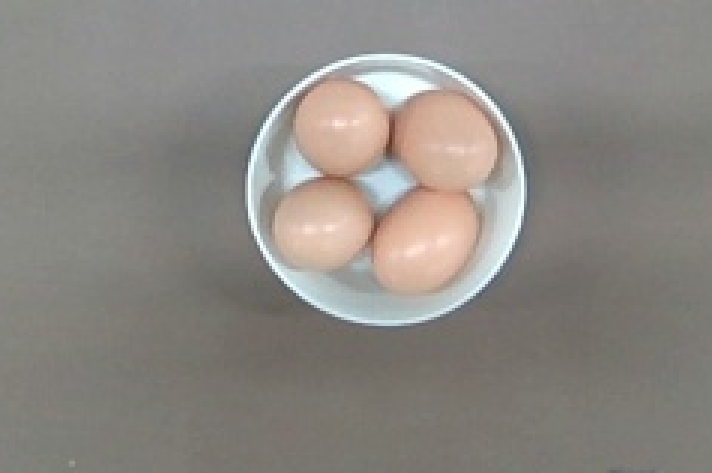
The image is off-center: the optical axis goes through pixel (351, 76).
- Give me the signed offset of the small smooth orange-brown egg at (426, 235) from the camera along each of the axes x forward, y left, z up, in centimetres.
= (49.6, -3.2, -6.8)
